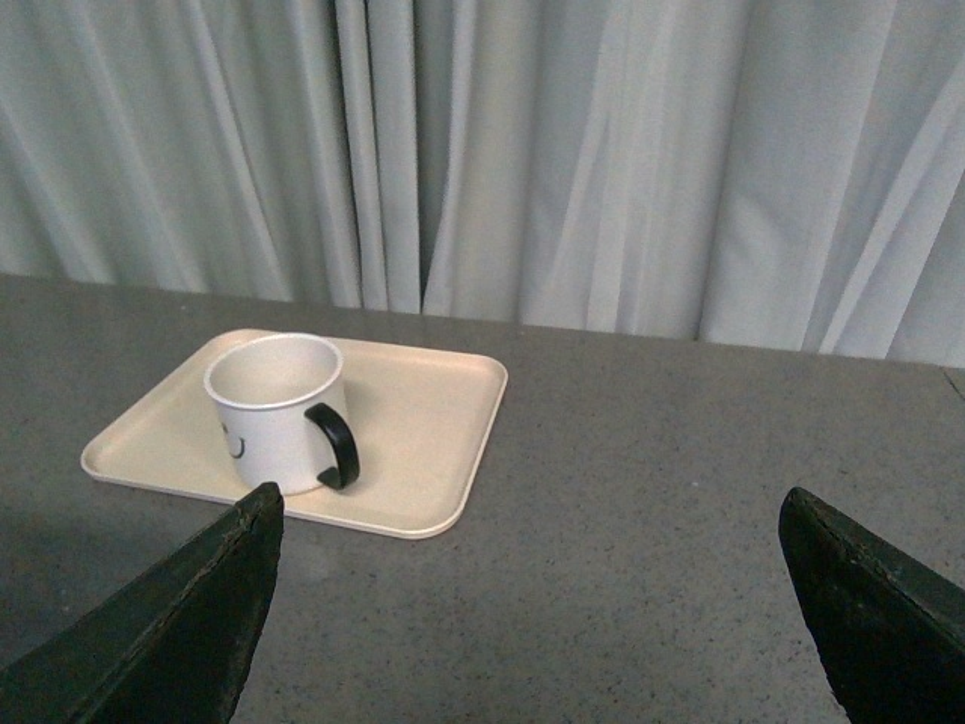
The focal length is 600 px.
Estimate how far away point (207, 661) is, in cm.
7.7
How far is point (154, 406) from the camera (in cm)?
52.8
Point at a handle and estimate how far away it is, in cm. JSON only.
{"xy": [323, 415], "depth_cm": 39.3}
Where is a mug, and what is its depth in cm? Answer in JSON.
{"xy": [276, 388], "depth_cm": 46.1}
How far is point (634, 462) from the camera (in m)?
0.47
